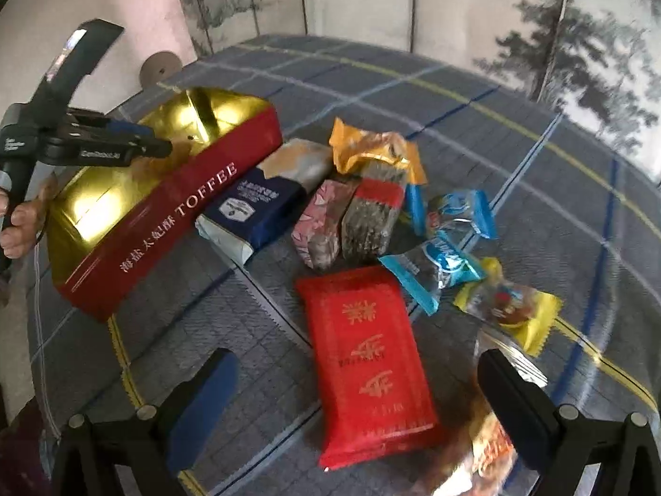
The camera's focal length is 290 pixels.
If you widened the canvas to add room next to the navy-and-white packet at (249, 211) on the side away from the red packet at (372, 363), which edge would you extend, right or left?
Left.

Counting pixel columns from the left edge, does the navy-and-white packet at (249, 211) sit in a higher-numbered column than the red packet at (372, 363)?
No.

Is the yellow candy at (514, 306) less or more of a hazard to an arm working on the left side of the view than to one on the right?
Less.

A crop window starts centred on the image; to bring it closer to the yellow candy at (514, 306), should it slide right or left?
Right.

